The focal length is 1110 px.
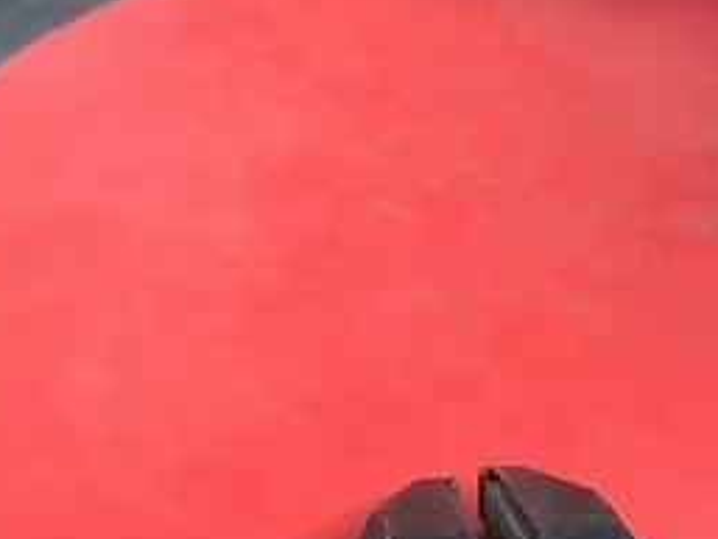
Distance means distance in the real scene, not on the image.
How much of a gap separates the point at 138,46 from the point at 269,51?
20 mm

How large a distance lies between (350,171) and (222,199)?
0.018 metres

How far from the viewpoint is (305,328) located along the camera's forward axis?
0.419 ft

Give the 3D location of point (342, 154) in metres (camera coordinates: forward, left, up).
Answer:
(0.151, 0.002, 0.015)

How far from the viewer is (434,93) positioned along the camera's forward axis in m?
0.162

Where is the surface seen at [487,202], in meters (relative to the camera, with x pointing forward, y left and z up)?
(0.144, -0.017, 0.008)

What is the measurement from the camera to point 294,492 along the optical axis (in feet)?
0.363

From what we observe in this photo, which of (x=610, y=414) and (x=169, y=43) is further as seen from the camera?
(x=169, y=43)

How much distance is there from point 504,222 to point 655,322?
2.4cm

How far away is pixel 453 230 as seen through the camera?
14.0cm

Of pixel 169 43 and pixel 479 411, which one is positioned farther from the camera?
pixel 169 43

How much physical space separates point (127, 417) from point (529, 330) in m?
0.046

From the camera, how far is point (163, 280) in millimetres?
133

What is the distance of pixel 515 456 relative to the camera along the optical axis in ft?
0.375

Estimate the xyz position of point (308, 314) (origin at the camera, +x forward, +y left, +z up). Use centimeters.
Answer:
(12.9, 0.6, -0.5)

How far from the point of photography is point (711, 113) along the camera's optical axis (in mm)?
160

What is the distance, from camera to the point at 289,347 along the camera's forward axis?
4.94 inches

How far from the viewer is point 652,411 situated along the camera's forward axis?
11.8 cm

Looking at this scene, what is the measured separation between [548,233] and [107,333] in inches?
2.19
